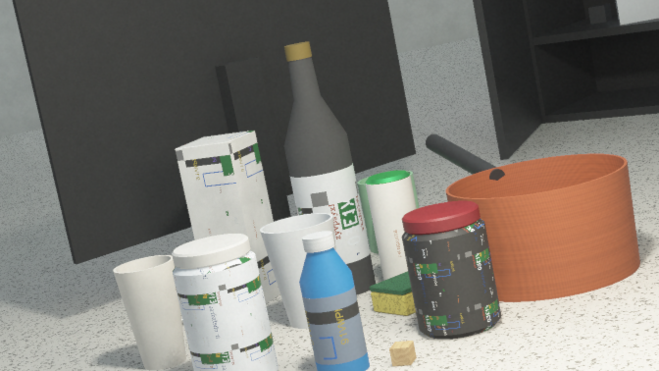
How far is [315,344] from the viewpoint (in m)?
1.32

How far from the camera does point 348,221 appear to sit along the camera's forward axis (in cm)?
159.9

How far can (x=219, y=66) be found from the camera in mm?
1801

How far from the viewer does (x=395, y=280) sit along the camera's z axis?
1.52 metres

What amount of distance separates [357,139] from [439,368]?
0.72 m

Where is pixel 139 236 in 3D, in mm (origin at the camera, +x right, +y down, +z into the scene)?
(-244, 65, 1748)

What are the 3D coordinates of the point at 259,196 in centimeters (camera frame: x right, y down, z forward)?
(-8.5, 1.4, 166.0)

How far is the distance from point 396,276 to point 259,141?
369 mm

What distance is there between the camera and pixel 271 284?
1.66m

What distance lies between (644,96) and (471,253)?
4.392 feet

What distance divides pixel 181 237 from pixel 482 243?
2.981 feet

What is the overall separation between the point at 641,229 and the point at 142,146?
63.3 centimetres

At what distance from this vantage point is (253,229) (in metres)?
1.64

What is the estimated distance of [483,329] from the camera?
1.37 m

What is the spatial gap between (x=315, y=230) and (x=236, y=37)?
44.1cm

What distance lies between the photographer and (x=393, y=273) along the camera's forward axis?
5.208 ft

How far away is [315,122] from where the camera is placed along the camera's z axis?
5.195ft

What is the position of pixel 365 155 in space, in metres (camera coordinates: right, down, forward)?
(0.052, -0.043, 1.967)
